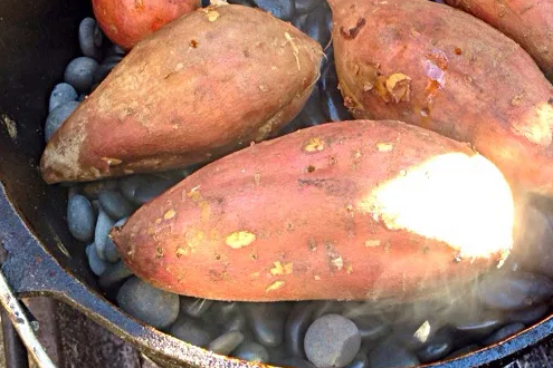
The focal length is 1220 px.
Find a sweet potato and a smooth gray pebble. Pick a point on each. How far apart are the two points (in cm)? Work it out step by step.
Sweet potato: pixel (326, 218), depth ≈ 46.3 cm
Smooth gray pebble: pixel (541, 243), depth ≈ 50.4 cm
Gap in the image plane ≈ 8.9 cm
Depth gap = 50.4 − 46.3 = 4.1 cm
Total distance = √(gap in the image plane² + depth gap²) = √(8.9² + 4.1²) = 9.8 cm
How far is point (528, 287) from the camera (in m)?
0.495
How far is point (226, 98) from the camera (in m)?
0.498
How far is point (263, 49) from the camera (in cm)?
50.2
